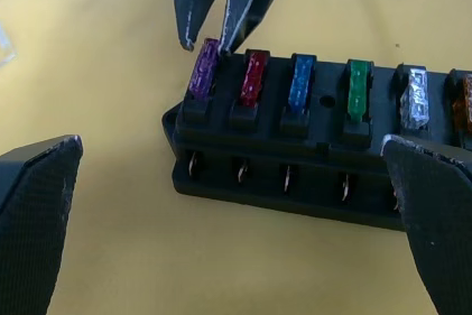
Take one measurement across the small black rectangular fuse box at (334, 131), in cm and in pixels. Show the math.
Real span ~ 5.2 cm
Opposite edges: (325, 218), (342, 64)
Span in the image = sqrt((342 - 325)**2 + (218 - 64)**2) = 155 px
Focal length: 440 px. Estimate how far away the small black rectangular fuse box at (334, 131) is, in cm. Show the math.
Distance from the camera = focal length * real span / span in the image = 440 * 5.2 / 155 = 14.8 cm
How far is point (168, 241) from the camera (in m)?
0.150
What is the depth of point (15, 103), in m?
0.189
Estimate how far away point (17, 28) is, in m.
0.217
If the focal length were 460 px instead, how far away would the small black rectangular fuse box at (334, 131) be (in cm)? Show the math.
Distance from the camera = focal length * real span / span in the image = 460 * 5.2 / 155 = 15.4 cm
